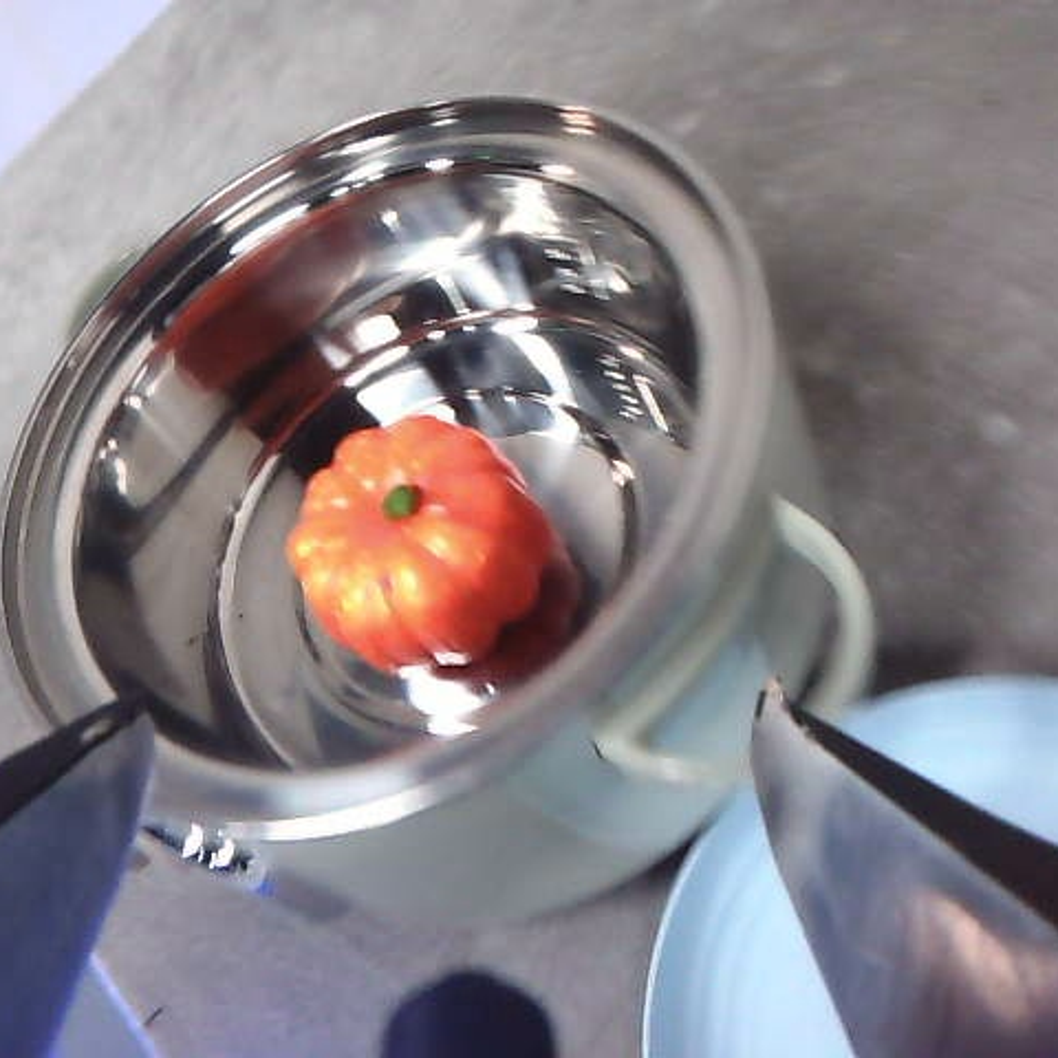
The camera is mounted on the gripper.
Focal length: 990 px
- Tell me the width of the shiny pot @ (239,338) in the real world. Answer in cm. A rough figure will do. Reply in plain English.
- The real width of the shiny pot @ (239,338) is roughly 23 centimeters.
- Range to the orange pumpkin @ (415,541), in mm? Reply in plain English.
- The orange pumpkin @ (415,541) is at a depth of 289 millimeters.
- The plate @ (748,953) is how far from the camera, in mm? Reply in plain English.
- From where the picture was taken, the plate @ (748,953) is about 297 millimeters away.
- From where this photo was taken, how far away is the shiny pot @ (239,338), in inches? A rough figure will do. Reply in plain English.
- In camera coordinates, the shiny pot @ (239,338) has a depth of 14 inches.
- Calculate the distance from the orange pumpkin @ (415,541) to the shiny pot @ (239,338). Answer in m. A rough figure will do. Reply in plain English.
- The segment joining the orange pumpkin @ (415,541) and the shiny pot @ (239,338) has a length of 0.12 meters.
